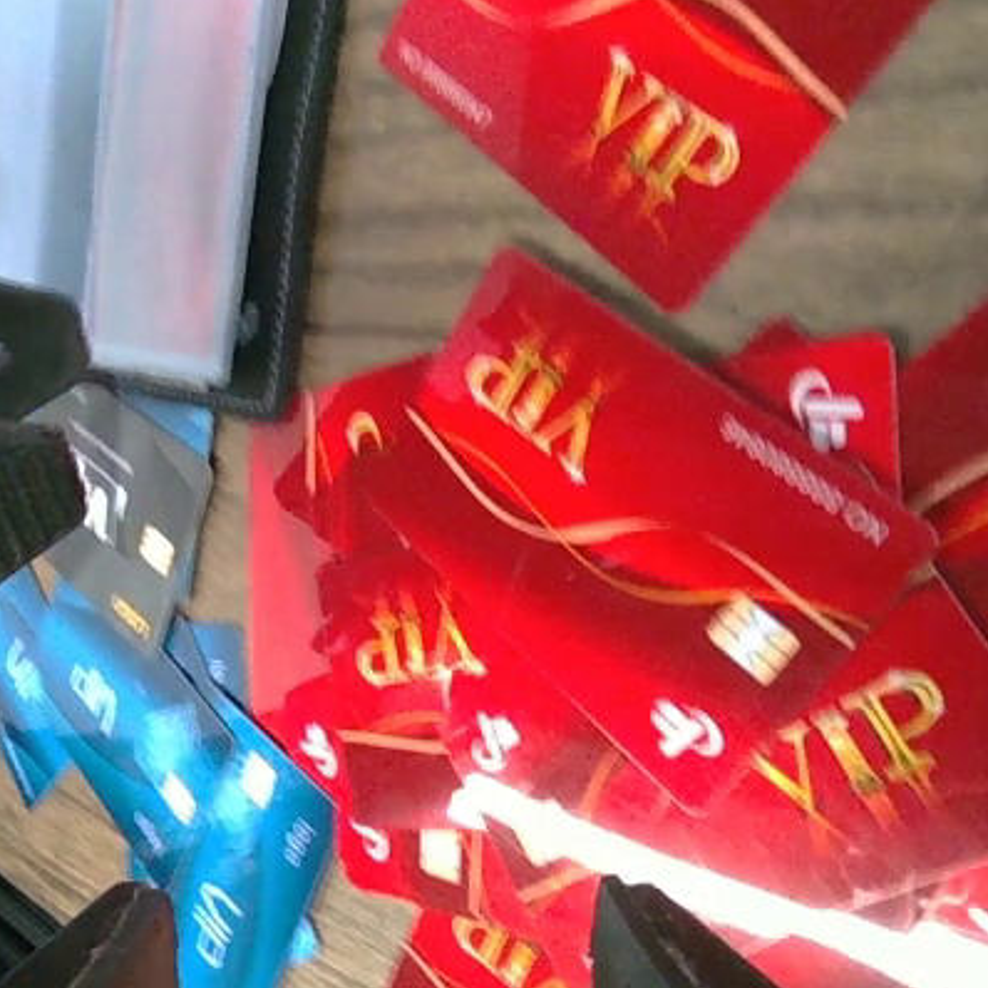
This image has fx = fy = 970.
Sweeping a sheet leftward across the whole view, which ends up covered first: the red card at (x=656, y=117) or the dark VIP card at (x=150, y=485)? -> the red card
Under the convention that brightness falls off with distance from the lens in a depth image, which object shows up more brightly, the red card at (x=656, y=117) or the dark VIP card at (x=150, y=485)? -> the red card
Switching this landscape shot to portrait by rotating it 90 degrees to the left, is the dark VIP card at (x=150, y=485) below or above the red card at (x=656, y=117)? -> below
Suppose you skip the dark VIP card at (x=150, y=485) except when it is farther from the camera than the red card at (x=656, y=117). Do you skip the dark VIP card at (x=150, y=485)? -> no
